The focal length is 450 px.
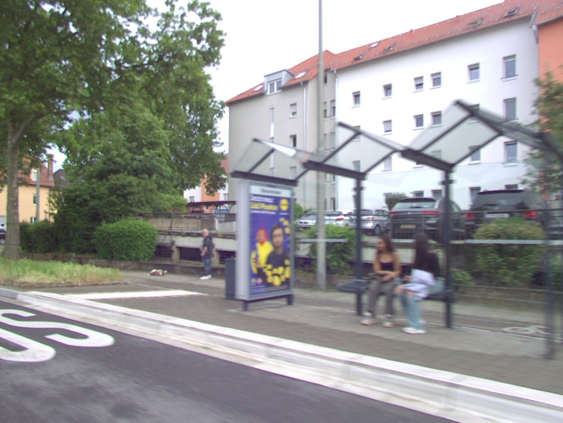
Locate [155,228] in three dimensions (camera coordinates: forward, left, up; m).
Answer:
(19.30, 5.42, -0.70)

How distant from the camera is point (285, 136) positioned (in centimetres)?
3961

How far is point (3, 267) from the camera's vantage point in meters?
12.8

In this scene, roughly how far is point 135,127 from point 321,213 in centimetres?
1792

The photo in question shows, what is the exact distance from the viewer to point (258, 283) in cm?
786

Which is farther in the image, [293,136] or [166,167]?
[293,136]

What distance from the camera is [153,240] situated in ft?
62.5

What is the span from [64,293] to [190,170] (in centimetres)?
3984

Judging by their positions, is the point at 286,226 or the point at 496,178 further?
the point at 496,178

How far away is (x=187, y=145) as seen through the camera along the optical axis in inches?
1574

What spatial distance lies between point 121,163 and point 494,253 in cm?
2106

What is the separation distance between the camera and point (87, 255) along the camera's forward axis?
2248 cm

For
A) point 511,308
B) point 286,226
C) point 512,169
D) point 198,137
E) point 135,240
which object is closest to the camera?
point 286,226

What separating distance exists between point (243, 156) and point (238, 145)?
1.27 meters

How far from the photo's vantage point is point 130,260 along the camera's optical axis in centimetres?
1901

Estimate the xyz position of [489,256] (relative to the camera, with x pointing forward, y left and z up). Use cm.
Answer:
(1055, -469, -100)

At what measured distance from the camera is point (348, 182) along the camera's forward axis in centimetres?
3639

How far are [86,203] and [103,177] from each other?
3823mm

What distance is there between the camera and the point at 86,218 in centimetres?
2235

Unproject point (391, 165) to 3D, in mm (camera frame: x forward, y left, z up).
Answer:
(34209, -8101, 3320)

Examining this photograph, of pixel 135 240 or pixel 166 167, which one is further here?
pixel 166 167

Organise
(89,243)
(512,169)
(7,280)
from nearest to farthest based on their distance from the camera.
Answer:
1. (7,280)
2. (89,243)
3. (512,169)

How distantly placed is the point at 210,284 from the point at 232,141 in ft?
103
